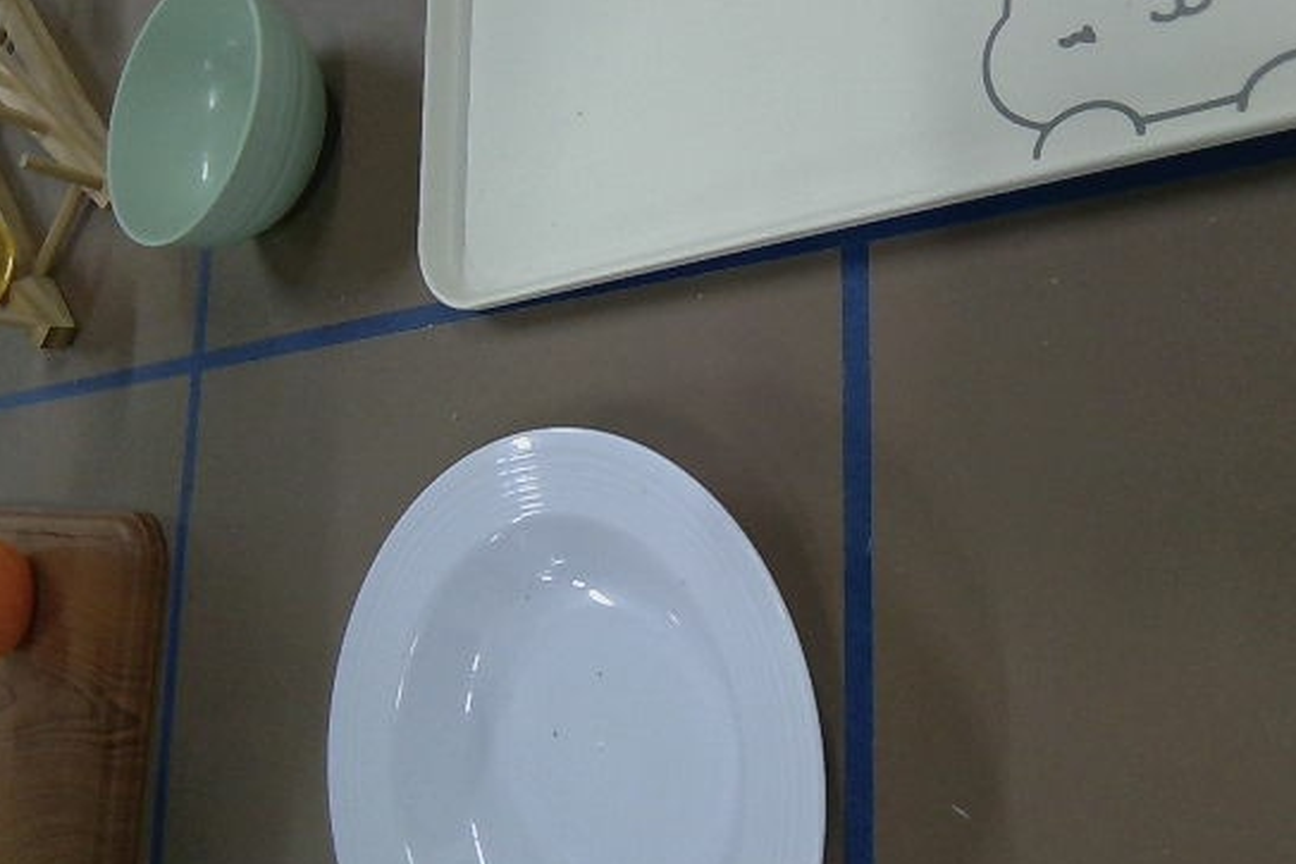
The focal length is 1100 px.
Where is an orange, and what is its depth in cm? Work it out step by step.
Location: (8, 595)
Endpoints: (7, 545), (7, 652)
Size in the image = 652 - 545 = 107 px
Physical size: about 6.0 cm
Distance = focal length * physical size / size in the image = 1100 * 6.0 / 107 = 61.7 cm
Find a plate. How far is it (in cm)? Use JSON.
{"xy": [581, 793], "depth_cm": 38.8}
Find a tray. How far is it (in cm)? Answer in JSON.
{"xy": [698, 53], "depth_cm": 40.5}
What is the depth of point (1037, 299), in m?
0.321
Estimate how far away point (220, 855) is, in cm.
52.1
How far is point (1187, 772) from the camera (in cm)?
28.2
